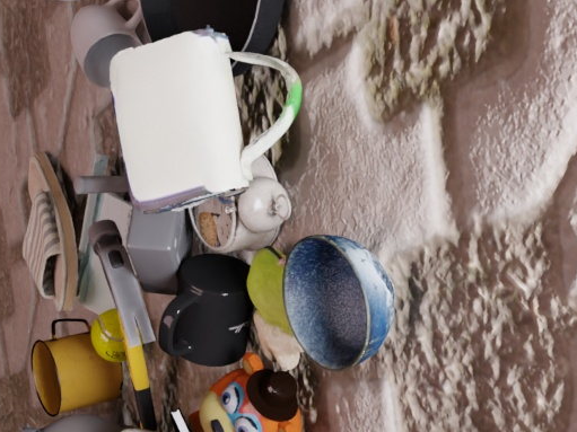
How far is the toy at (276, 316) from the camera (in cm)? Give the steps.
Opposite edges: (263, 247), (285, 371)
Real size parallel to the image plane ≈ 11.8 cm
Size in the image = √((285 - 263)² + (371 - 247)²) = 126 px
Focal length ≈ 1040 px
Distance from the camera = focal length × real size / size in the image = 1040 × 11.8 / 126 = 97.4 cm
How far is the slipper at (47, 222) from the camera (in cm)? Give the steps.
Opposite edges: (50, 155), (54, 309)
Real size parallel to the image plane ≈ 20.3 cm
Size in the image = √((54 - 50)² + (309 - 155)²) = 154 px
Distance from the camera = focal length × real size / size in the image = 1040 × 20.3 / 154 = 137.1 cm
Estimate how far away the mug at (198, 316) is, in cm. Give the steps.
Opposite edges: (206, 253), (206, 366)
Real size parallel to the image plane ≈ 11.3 cm
Size in the image = 366 - 253 = 113 px
Distance from the camera = focal length × real size / size in the image = 1040 × 11.3 / 113 = 104.0 cm
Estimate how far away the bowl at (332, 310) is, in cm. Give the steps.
Opposite edges: (338, 236), (338, 370)
Real size parallel to the image plane ≈ 11.2 cm
Size in the image = 370 - 236 = 134 px
Distance from the camera = focal length × real size / size in the image = 1040 × 11.2 / 134 = 86.9 cm
